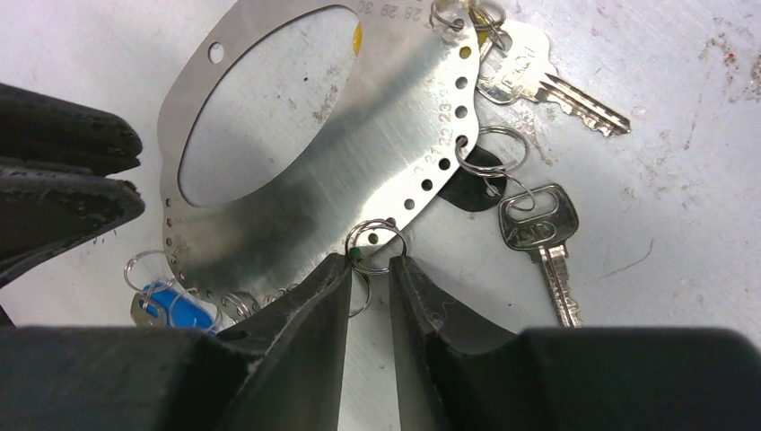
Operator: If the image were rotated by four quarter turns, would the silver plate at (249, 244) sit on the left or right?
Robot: left
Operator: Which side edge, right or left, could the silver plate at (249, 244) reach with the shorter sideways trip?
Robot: left
